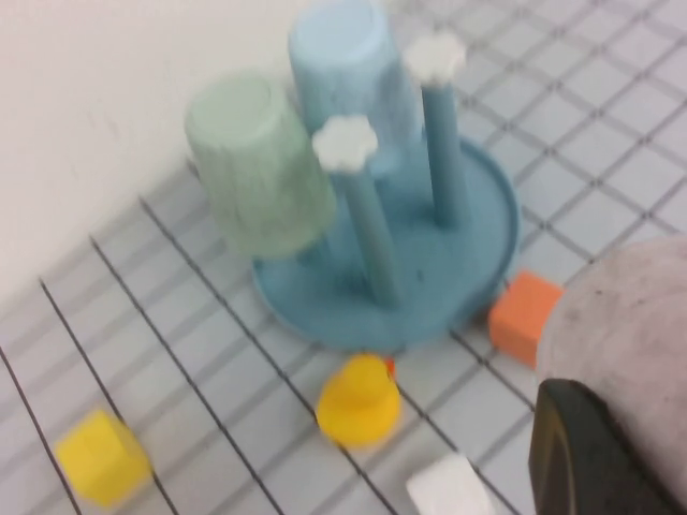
Can you see whether the spot at pixel (659, 113) or the yellow duck is farther from the camera? Not visible? Then just say can't see it.
The spot at pixel (659, 113) is deeper.
At which pixel can you see the blue cup stand, and how far away, in centimeters? Not visible? Then just say can't see it.
(483, 252), 44cm
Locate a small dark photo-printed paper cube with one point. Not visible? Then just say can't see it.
can't see it
Point to the white cube, then give the depth in centimeters. Not visible? Then just say can't see it.
(451, 489), 33cm
distance from camera to the yellow cube (centimeters)? Not visible? Then just say can't see it.
It's roughly 38cm from the lens.
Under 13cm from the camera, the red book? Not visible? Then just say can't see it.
can't see it
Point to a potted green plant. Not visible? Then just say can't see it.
can't see it
